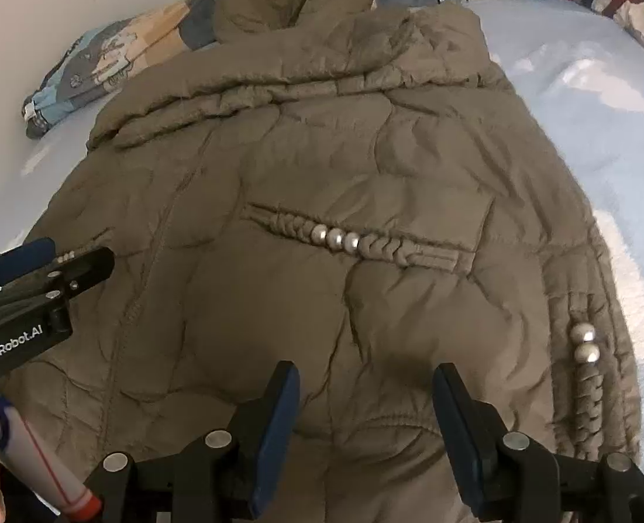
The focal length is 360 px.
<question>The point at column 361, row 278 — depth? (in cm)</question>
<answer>Estimated at 16.7cm.</answer>
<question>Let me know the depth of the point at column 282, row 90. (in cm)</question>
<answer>The camera is 29.9cm from the point at column 282, row 90.</answer>
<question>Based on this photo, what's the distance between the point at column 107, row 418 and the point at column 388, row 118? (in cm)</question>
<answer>Straight line: 26.8cm.</answer>
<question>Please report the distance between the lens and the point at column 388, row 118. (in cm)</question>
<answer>I'd estimate 24.3cm.</answer>
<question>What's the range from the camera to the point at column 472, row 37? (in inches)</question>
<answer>About 11.7in.</answer>
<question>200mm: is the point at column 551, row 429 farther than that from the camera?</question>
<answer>no</answer>
